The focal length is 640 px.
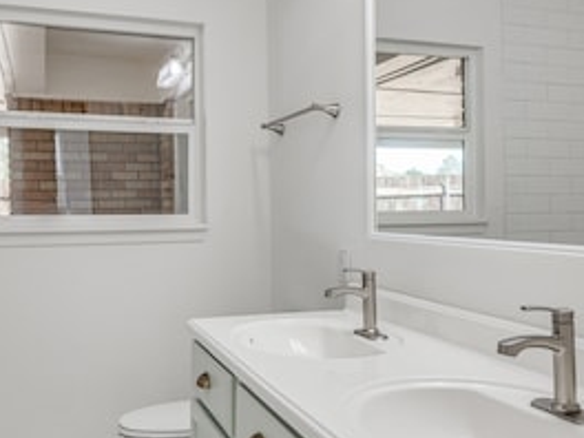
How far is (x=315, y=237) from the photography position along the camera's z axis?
2.39 m

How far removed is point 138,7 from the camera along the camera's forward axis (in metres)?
2.68

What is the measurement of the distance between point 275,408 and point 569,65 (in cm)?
89

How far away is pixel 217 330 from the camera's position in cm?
171

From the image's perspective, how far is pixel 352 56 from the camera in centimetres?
206

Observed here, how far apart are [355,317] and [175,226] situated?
3.67 ft

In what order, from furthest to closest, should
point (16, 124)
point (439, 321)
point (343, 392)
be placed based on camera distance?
point (16, 124) > point (439, 321) > point (343, 392)

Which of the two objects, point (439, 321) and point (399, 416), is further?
point (439, 321)

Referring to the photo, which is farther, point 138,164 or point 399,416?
point 138,164

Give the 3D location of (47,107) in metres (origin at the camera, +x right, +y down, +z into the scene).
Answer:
(-1.02, -0.47, 2.68)

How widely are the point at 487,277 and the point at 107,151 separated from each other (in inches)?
73.8

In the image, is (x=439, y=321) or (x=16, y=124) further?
(x=16, y=124)

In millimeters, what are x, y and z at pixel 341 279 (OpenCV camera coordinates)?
(169, 205, 2156)

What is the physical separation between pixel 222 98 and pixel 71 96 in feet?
2.08

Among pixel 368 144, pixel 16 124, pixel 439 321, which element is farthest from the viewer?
pixel 16 124

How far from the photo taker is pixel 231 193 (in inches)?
112

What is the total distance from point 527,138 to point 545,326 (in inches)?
16.4

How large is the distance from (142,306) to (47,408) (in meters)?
0.54

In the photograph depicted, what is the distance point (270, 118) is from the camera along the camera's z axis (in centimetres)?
284

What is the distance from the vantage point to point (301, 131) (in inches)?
97.7

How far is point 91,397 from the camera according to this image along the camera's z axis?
2.64 meters

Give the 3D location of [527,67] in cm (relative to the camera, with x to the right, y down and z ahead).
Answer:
(52, -33, 139)

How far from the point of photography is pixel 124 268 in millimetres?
2696
